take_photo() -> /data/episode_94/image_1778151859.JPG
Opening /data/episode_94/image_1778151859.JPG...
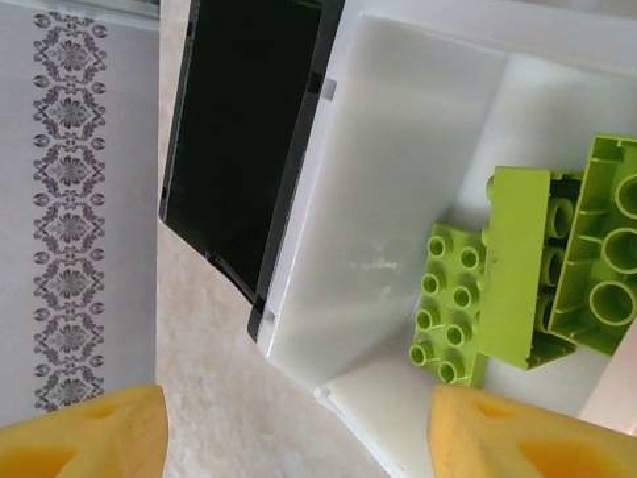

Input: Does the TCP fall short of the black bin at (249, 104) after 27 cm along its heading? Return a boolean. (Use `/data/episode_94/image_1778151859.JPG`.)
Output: False
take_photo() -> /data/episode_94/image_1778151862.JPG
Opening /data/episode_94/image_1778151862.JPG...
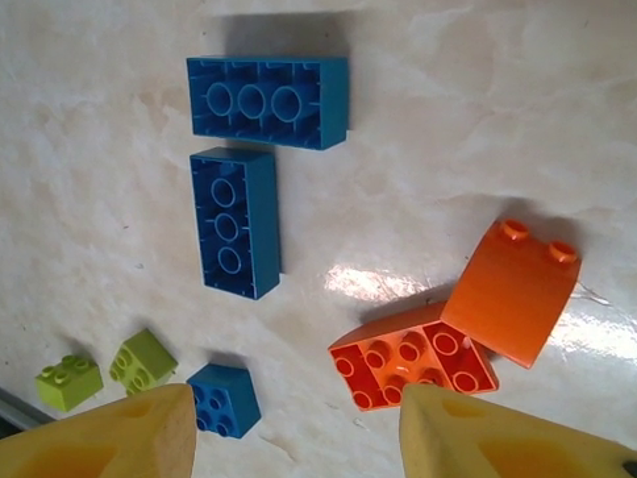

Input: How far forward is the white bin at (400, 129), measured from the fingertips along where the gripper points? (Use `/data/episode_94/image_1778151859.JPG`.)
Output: About 11.2 cm, forward only.
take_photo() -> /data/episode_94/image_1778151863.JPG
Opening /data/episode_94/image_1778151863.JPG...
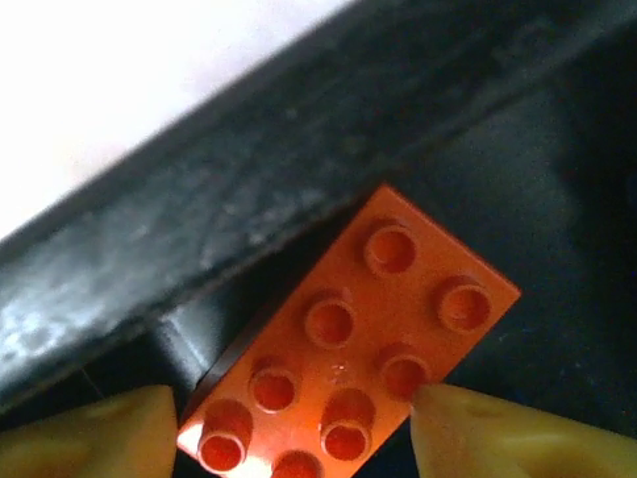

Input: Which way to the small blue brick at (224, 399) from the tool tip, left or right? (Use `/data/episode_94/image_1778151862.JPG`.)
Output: Should be left.
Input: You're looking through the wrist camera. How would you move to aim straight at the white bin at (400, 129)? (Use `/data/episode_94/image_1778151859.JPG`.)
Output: 3.8 cm to the right and 1.8 cm up.
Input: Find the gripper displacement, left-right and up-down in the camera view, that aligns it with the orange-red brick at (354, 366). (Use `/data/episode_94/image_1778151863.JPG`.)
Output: Needs 1.0 cm to the right and 0.9 cm up to point at the orange-red brick at (354, 366).
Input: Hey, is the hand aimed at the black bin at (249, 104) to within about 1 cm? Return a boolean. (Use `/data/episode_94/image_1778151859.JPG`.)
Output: False
